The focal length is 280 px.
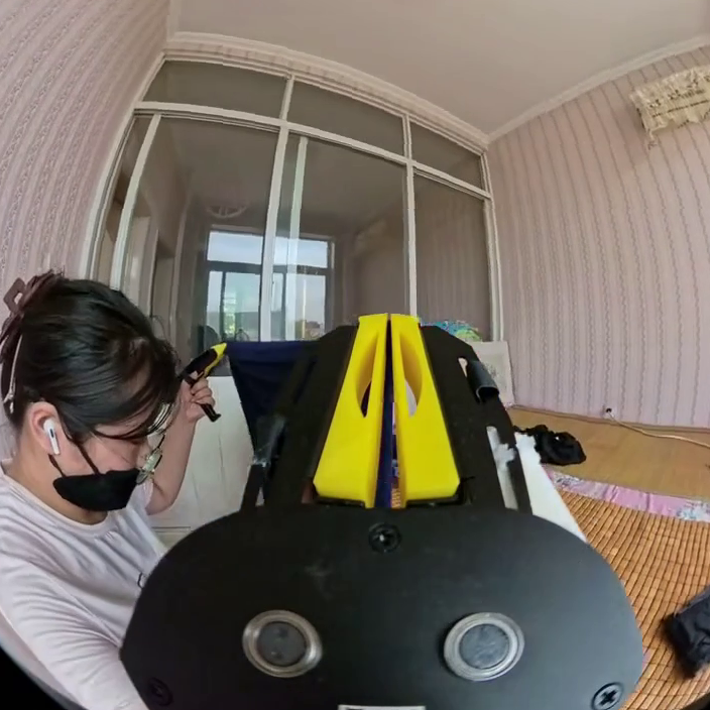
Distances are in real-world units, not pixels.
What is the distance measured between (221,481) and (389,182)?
2148mm

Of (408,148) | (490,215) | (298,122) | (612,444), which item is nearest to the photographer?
(612,444)

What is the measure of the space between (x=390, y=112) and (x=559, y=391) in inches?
99.15

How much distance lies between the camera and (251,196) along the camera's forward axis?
140.2 cm

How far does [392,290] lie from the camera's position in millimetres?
1898

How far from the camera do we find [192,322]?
4.592 ft

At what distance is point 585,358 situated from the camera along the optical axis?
5.265 ft

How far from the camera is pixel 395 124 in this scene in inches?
65.22

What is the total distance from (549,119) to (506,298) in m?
1.651

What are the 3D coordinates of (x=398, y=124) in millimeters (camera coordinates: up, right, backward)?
(1728, 298, -1667)

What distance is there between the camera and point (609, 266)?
1351 mm

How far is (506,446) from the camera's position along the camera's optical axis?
0.066m

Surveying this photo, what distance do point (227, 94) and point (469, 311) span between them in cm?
240.5

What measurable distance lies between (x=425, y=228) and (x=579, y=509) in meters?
1.958

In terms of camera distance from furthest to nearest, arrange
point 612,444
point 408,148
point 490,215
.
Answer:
1. point 490,215
2. point 408,148
3. point 612,444

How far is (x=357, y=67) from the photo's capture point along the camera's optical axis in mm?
1338

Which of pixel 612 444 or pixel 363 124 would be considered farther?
pixel 363 124

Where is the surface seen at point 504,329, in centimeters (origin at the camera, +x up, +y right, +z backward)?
(19.5, 128.5, -221.4)

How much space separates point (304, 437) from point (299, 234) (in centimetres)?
168.8

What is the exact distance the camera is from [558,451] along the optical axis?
1113 mm

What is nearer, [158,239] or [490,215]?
[158,239]

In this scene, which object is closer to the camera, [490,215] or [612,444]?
[612,444]

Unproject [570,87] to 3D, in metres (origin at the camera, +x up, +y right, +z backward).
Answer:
(2.018, 1.640, -1.100)
